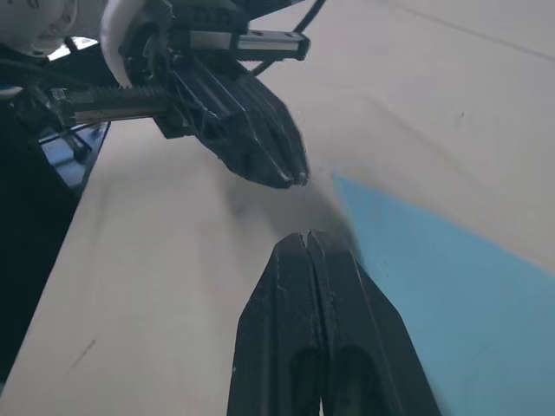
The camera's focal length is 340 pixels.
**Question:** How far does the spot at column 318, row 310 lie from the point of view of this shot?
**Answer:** Looking through the camera, the spot at column 318, row 310 is about 6 cm away.

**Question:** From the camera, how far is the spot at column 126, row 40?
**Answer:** The spot at column 126, row 40 is at a depth of 14 cm.

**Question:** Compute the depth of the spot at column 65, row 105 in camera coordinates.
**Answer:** The camera depth at the spot at column 65, row 105 is 13 cm.

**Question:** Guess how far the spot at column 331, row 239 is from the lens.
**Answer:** The spot at column 331, row 239 lies at roughly 8 cm from the camera.

